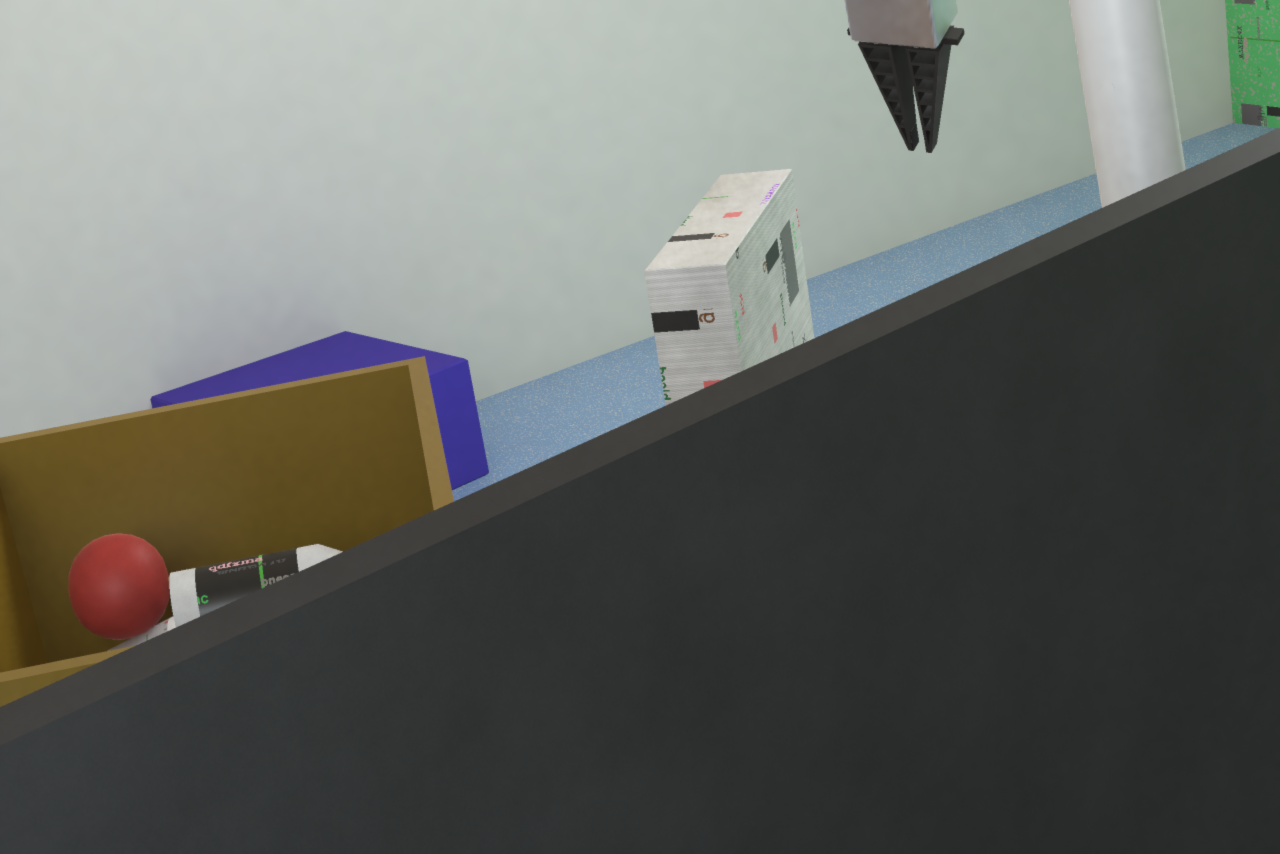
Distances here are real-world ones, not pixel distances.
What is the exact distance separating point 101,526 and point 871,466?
2.929ft

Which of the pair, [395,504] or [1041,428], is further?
[395,504]

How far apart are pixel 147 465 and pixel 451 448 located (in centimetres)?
234.3

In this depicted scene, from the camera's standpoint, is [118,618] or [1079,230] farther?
[118,618]

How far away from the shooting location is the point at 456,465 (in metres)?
3.855

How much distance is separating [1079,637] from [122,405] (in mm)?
3232

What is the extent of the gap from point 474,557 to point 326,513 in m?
0.918

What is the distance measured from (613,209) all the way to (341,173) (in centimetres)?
59.4

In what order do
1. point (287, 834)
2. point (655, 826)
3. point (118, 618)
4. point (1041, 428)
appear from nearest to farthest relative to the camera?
point (287, 834) < point (655, 826) < point (1041, 428) < point (118, 618)

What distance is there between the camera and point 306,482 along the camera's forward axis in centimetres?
151.9

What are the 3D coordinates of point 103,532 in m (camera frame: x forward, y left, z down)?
(1.509, 0.356, 0.070)

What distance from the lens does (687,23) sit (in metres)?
4.391

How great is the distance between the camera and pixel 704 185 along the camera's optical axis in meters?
4.492

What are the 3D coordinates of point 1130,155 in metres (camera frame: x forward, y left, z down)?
(1.459, -0.315, -0.174)

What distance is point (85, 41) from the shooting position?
3.711m

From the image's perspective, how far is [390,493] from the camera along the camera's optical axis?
1530 millimetres

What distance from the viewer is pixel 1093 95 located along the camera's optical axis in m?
1.465

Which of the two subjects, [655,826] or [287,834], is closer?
[287,834]

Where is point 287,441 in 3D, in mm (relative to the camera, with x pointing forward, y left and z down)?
(1508, 234, 10)

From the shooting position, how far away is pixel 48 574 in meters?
1.513

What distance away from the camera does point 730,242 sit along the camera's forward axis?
1457mm

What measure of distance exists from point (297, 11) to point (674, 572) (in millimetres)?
3381

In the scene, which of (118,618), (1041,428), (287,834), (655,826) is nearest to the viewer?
(287,834)
